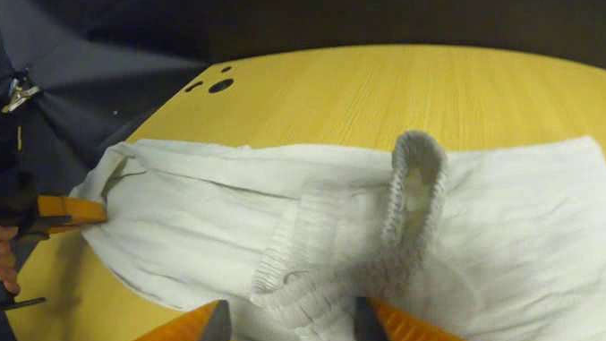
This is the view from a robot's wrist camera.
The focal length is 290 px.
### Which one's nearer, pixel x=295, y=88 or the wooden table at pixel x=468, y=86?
the wooden table at pixel x=468, y=86

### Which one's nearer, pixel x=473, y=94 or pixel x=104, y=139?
pixel x=473, y=94

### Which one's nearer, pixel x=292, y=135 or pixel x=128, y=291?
pixel x=128, y=291

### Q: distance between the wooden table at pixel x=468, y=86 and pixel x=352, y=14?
about 219 mm

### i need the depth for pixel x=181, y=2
about 408 mm

